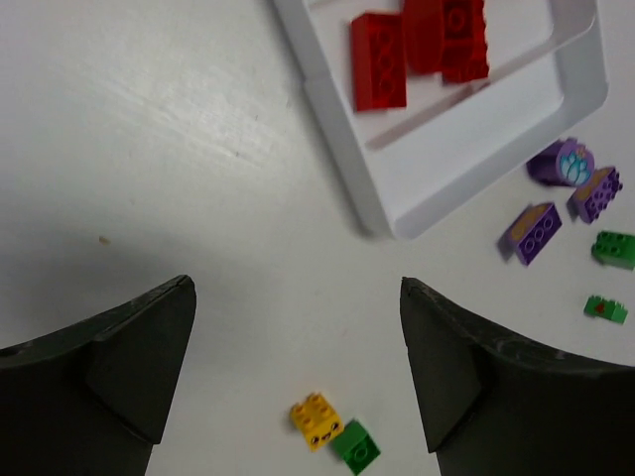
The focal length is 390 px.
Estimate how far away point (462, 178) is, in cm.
34.7
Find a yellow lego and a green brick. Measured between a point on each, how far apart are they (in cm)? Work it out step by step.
Yellow lego: at (314, 416), depth ~ 31.3 cm
Green brick: at (613, 248), depth ~ 45.4 cm
Gap across the image ~ 37.9 cm
Depth gap = 45.4 - 31.3 = 14.1 cm
Total distance = sqrt(gap across the image**2 + depth gap**2) = sqrt(37.9**2 + 14.1**2) = 40.4 cm
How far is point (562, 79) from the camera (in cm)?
38.4
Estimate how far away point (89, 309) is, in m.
0.246
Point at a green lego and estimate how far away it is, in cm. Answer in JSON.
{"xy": [598, 307], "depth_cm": 47.9}
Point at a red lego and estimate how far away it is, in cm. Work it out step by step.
Pixel: (375, 32)
Opposite edges: (352, 62), (405, 60)
Size in pixels = sqrt((405 - 352)**2 + (62 - 60)**2) = 53 px
Physical size ~ 3.9 cm
Distance = focal length * physical size / size in pixels = 390 * 3.9 / 53 = 28.7 cm
